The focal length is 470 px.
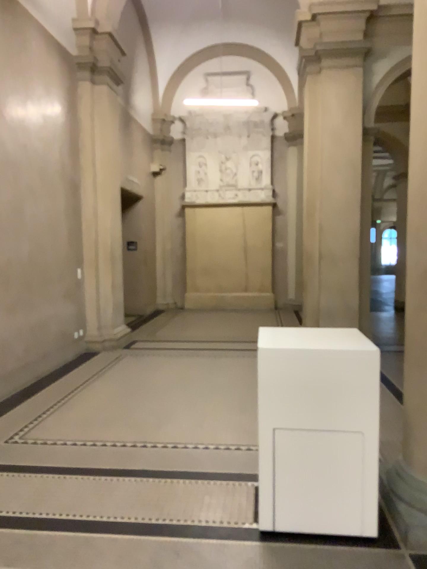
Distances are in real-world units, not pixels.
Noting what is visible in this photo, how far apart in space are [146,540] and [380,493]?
4.22 feet

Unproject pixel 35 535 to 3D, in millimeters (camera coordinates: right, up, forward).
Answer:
(-929, -1314, 2441)

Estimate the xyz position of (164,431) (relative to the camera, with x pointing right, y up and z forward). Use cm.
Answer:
(-40, -120, 381)

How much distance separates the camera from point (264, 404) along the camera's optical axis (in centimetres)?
240

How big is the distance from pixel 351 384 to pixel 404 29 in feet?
6.53

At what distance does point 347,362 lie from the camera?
2.34 m

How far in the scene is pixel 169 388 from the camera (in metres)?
4.91

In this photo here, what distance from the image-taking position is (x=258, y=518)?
8.43 ft

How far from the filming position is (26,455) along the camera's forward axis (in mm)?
3398

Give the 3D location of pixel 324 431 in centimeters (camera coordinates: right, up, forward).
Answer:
(56, -75, 238)

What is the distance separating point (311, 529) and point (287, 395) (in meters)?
0.71

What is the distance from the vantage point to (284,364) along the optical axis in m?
2.37

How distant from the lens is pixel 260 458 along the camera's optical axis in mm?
2420

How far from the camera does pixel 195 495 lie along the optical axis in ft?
9.27

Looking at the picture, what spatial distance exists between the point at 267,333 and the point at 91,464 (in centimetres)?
163

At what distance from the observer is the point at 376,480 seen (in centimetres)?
238
